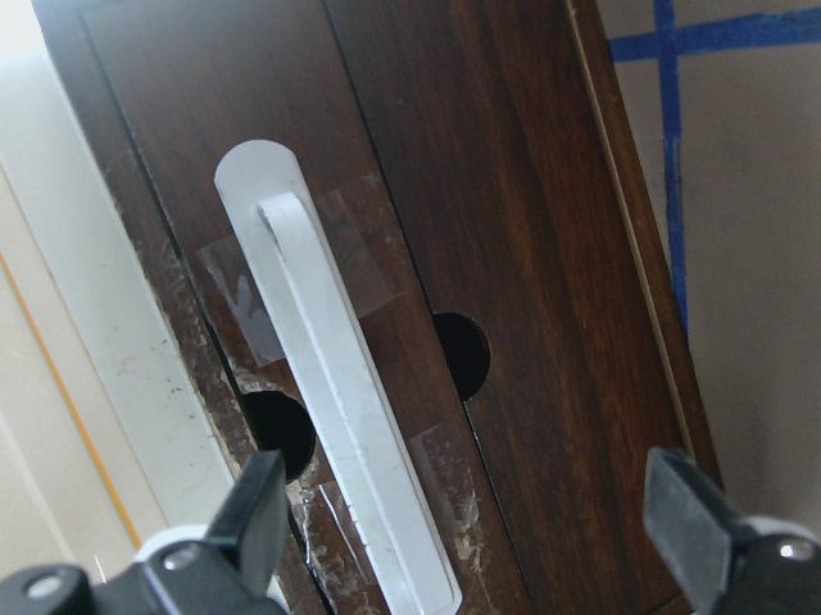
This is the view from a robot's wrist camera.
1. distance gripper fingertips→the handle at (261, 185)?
11.8 centimetres
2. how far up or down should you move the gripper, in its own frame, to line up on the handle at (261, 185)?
6.9 centimetres up
